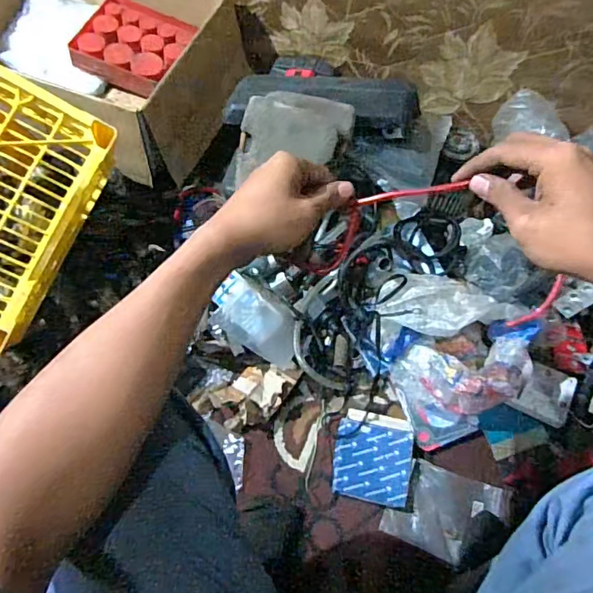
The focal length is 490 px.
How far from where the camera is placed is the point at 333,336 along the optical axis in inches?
30.03

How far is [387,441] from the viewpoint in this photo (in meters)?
0.735

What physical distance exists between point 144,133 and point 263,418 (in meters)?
0.472

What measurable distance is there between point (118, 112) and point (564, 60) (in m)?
0.693

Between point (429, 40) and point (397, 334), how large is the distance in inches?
19.81

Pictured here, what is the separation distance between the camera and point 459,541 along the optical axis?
0.689m

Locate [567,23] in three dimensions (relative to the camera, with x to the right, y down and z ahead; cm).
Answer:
(40.8, -41.0, 73.3)

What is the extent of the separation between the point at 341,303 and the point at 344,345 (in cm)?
6.8

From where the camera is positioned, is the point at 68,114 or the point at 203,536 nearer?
the point at 203,536

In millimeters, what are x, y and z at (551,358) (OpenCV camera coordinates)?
(412, 100, 787)

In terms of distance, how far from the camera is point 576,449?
0.710m

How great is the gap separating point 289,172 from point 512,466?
0.587m

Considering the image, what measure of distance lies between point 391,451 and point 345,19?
2.383 ft

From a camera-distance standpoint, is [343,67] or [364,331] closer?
[364,331]

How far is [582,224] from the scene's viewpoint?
32.9 centimetres

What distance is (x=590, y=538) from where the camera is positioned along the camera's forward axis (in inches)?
14.38

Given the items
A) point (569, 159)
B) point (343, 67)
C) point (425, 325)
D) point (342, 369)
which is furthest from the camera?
point (343, 67)

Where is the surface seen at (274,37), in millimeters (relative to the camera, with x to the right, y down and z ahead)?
(-40, -481, 904)

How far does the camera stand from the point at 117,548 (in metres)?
0.359

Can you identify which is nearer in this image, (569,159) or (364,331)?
(569,159)

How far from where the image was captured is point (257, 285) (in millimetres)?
744

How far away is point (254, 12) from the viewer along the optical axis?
87.6cm

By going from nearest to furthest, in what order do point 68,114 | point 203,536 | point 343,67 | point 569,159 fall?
1. point 569,159
2. point 203,536
3. point 68,114
4. point 343,67
